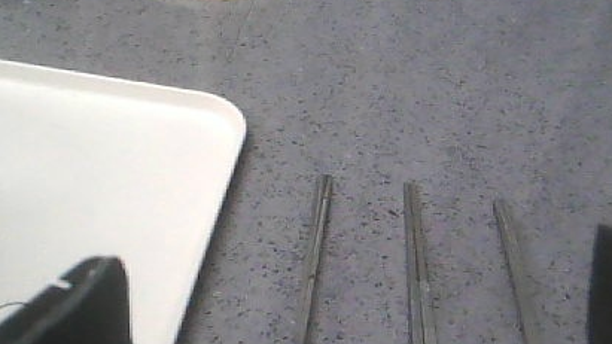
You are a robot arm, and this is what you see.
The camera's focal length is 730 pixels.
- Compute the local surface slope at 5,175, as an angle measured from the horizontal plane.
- 1°
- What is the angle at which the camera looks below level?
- 42°
